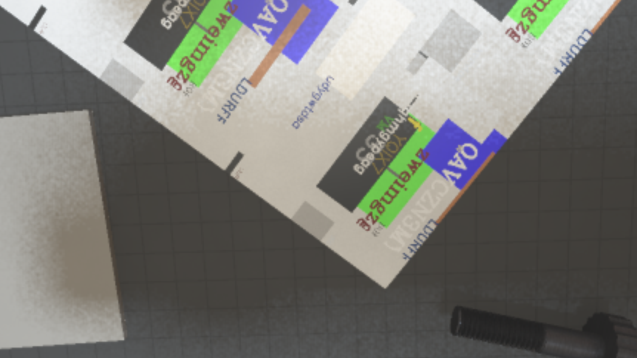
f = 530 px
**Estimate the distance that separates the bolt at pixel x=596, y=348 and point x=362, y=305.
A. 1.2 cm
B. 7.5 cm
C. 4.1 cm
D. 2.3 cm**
B

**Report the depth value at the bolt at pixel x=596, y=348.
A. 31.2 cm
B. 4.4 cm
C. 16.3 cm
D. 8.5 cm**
C

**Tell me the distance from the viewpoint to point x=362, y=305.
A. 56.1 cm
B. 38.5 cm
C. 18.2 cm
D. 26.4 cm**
C

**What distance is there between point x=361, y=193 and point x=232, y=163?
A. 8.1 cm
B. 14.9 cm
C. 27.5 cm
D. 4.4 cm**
D

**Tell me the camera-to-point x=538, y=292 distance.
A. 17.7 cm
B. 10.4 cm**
A

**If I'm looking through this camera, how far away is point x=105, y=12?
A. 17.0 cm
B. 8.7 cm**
A

